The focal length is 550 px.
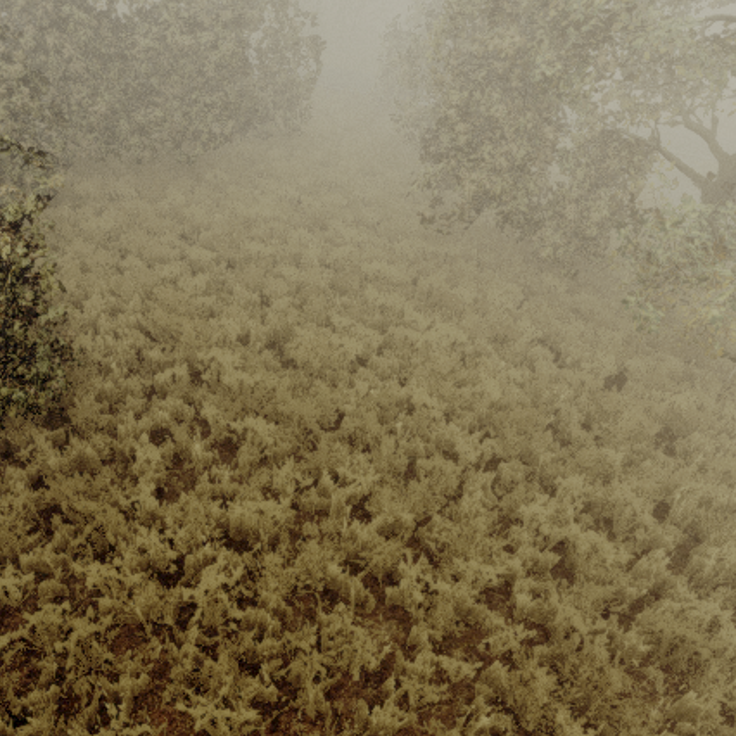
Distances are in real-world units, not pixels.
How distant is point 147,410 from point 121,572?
2738 millimetres

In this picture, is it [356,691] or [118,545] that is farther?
[118,545]

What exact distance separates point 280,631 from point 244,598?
1.60 ft

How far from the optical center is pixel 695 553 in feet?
21.9

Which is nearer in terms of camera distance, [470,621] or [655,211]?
[470,621]

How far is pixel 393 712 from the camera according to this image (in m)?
4.51

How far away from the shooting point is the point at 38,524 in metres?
5.57

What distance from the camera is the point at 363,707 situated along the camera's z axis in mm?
4398

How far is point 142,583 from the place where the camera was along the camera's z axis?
15.7 feet

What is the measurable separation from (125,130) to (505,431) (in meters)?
11.1

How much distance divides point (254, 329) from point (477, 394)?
3528 mm

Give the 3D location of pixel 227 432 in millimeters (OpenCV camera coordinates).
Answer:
(-1767, 808, 6766)

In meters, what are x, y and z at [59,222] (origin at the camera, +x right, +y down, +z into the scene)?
(-6.01, -2.83, 10.39)

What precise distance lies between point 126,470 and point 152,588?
6.66 ft

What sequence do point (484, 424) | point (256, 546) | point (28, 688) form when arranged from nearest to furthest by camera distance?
point (28, 688) < point (256, 546) < point (484, 424)

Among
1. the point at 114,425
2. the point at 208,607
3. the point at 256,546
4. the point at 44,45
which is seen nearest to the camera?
the point at 208,607

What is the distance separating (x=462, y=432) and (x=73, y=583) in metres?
4.86

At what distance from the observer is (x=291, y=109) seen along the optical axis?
17.8 m

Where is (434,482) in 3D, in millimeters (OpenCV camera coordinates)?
(774, 1376, 6657)

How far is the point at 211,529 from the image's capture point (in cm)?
556

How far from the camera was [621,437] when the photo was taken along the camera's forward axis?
308 inches

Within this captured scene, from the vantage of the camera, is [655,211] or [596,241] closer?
[655,211]

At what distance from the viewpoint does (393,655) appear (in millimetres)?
5136
